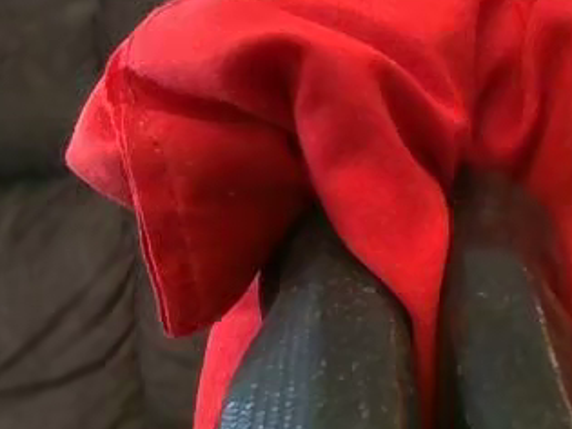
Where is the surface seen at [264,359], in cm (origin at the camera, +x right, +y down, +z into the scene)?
(-0.2, 1.2, 6.1)

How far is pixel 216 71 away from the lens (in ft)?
0.231

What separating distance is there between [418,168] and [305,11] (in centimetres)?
2.0

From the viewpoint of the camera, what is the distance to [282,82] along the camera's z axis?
71 millimetres

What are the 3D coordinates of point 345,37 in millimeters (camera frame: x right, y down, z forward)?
(6, -18, 74)

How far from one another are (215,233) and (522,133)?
4.3 cm

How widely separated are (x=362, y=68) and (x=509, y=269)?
2.3cm

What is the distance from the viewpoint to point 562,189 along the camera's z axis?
0.306ft

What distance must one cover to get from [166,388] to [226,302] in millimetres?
591

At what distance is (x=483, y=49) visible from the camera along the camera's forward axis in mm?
92

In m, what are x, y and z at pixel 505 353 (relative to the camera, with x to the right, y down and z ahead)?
(0.017, 0.011, 0.057)

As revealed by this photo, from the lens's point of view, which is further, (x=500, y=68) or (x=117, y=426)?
(x=117, y=426)

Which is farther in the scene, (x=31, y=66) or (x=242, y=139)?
(x=31, y=66)

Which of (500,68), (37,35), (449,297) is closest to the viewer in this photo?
(449,297)

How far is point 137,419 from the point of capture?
0.667 metres

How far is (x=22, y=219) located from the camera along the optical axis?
658 millimetres

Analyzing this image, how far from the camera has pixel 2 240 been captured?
659 millimetres

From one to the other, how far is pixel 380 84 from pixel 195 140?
19 millimetres

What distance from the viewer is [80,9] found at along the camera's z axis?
0.606 metres

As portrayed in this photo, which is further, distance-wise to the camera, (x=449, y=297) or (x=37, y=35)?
(x=37, y=35)

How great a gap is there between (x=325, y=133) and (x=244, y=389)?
0.024 metres

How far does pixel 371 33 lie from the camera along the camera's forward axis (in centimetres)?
7.6

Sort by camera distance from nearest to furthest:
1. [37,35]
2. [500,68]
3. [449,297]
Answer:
[449,297], [500,68], [37,35]
